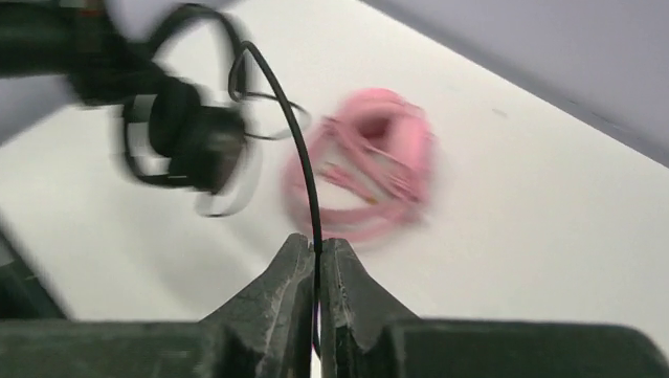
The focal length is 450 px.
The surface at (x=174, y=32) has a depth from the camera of 39.4 cm.
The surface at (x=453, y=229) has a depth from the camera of 59.6 cm.
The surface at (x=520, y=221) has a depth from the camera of 60.1 cm.
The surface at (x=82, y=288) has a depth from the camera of 55.4 cm.
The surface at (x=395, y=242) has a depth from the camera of 58.6 cm.
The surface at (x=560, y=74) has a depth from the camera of 69.8 cm.
